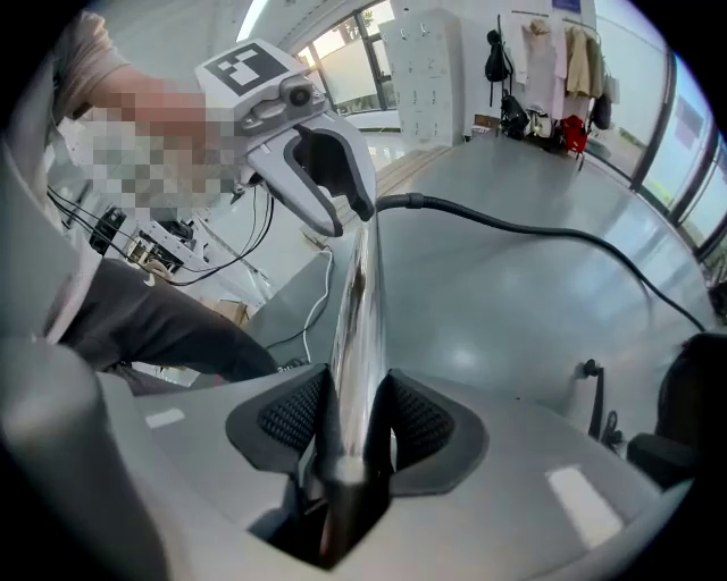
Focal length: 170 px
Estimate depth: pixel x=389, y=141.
253.1 centimetres

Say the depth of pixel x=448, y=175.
106.2 centimetres

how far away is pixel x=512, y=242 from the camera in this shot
68.3 centimetres

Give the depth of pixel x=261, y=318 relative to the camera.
91.4 centimetres

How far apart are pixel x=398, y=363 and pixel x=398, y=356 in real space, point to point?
2.6 centimetres

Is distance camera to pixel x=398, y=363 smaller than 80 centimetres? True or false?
true

